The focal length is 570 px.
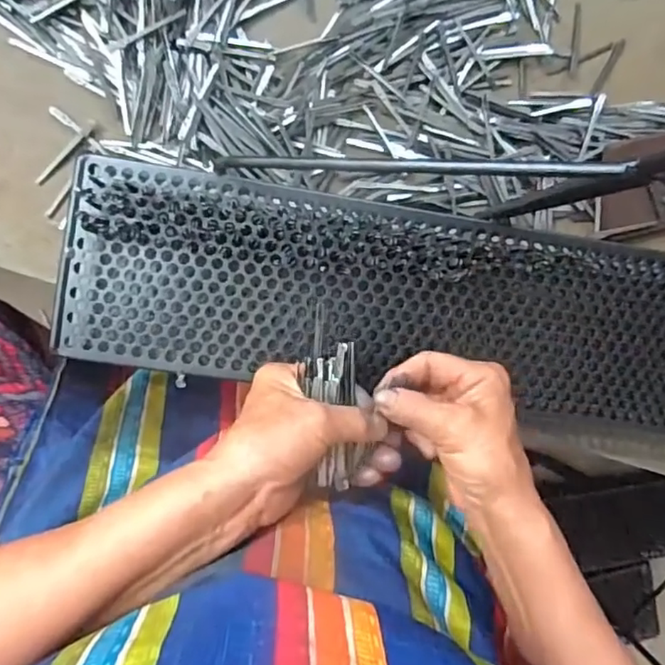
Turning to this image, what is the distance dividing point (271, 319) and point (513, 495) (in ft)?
0.65

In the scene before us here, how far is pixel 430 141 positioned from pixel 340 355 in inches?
8.90

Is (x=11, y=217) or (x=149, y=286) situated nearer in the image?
(x=149, y=286)

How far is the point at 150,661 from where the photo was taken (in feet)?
0.80

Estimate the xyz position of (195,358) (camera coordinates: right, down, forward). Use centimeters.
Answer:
(-9.8, 1.7, 40.5)

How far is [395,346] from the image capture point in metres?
0.42

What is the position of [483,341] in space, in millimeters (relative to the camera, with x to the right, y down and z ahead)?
(115, 6, 431)

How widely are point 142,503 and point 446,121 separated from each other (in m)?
0.38

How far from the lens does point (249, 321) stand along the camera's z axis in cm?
40.8

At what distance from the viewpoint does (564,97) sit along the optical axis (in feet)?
1.60

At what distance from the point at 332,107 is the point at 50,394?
334 mm

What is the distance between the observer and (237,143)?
0.44m

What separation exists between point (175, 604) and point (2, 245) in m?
0.32

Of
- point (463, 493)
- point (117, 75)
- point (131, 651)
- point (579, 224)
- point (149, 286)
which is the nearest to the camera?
point (131, 651)

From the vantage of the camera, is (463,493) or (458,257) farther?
(458,257)

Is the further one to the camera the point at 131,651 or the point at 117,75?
the point at 117,75

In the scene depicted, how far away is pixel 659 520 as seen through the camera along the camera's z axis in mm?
1038

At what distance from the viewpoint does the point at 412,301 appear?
1.386ft

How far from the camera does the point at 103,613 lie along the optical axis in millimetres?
295

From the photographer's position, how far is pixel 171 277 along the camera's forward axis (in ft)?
1.32

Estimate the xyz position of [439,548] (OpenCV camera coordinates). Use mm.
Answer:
(75, 150, 403)

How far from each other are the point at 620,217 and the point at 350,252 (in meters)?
0.25

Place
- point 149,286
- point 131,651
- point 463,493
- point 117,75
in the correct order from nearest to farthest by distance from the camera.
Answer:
point 131,651
point 463,493
point 149,286
point 117,75
